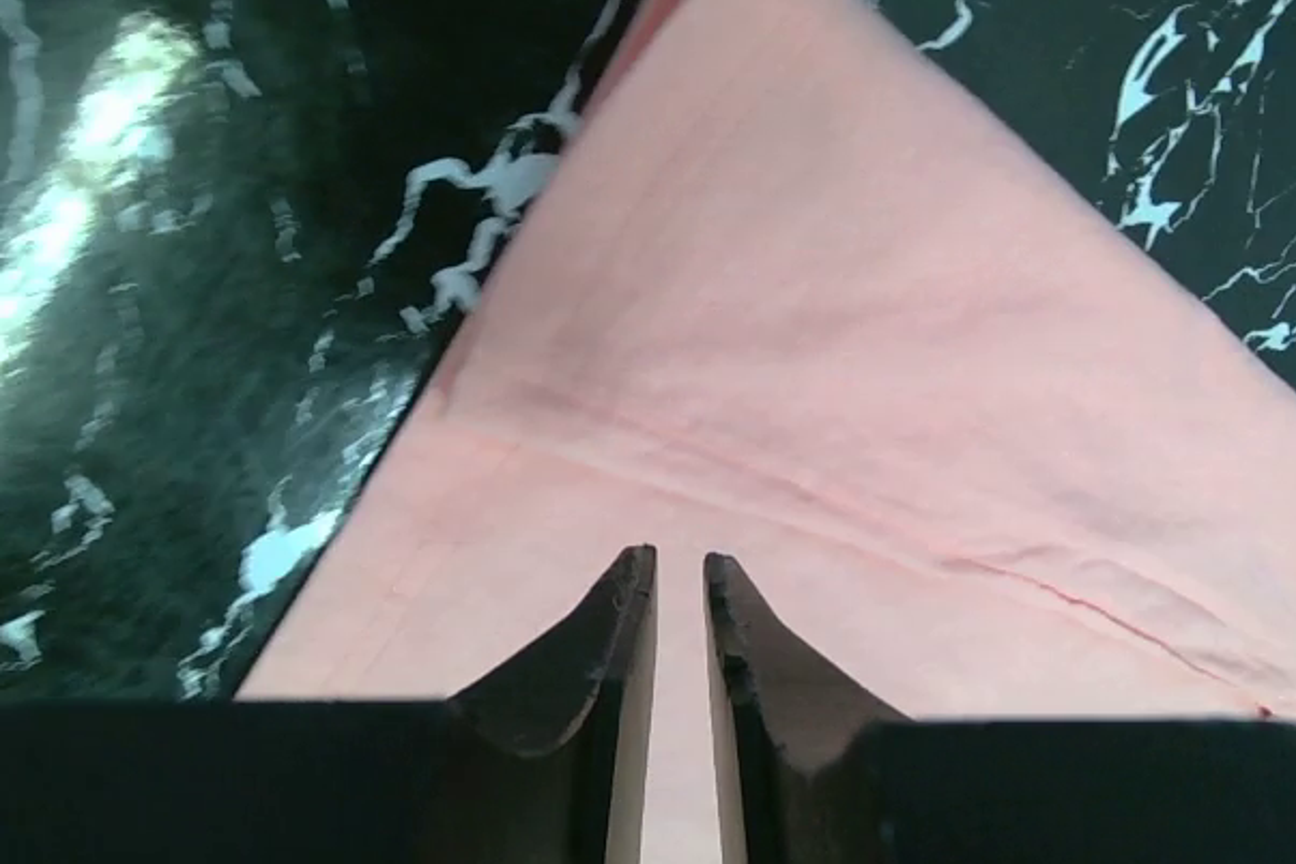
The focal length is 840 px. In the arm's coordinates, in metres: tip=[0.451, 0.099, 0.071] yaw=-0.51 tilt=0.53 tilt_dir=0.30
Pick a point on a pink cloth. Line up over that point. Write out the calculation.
Pink cloth: at (800, 327)
Spot straight below the gripper: (594, 442)
Error right in the picture ~ 0.050 m
Error up in the picture ~ 0.022 m
Picture right, in the arm's axes = (cos(yaw), sin(yaw)) = (cos(-0.51), sin(-0.51)) = (0.873, -0.488)
Picture up, in the arm's axes = (-sin(yaw), cos(yaw)) = (0.488, 0.873)
Move = error right * picture right + error up * picture up = 0.050 * (0.873, -0.488) + 0.022 * (0.488, 0.873) = (0.054, -0.005) m
Goal = tip + move = (0.451, 0.099) + (0.054, -0.005) = (0.505, 0.094) m
Length of the move = sqrt(0.054**2 + (-0.005)**2) = 0.054 m
Lined up before the move (within 0.02 m)? 0.054 >= 0.02, so no
